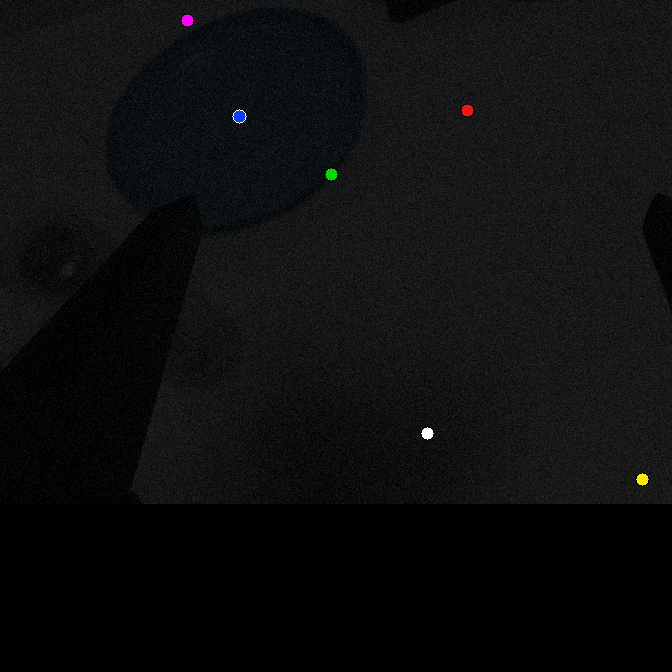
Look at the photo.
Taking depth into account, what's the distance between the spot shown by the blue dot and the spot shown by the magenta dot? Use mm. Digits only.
149

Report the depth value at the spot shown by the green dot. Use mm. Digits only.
405

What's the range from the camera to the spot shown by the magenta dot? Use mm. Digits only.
533

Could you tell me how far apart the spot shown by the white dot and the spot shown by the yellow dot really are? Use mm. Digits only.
106

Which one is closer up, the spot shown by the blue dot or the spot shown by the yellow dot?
spot shown by the yellow dot

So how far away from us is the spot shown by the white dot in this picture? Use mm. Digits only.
308

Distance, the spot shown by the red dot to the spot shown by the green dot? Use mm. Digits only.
104

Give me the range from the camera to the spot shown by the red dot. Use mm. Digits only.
400

